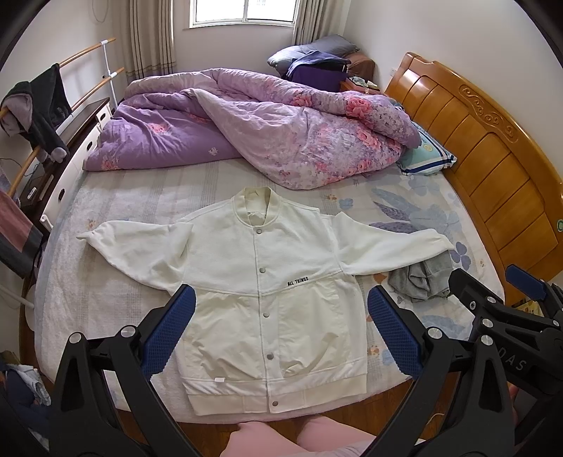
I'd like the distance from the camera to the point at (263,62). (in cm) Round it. 225 cm
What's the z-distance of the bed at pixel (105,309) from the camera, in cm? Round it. 43 cm
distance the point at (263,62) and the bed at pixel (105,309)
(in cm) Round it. 307 cm
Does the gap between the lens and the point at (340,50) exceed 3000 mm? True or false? False
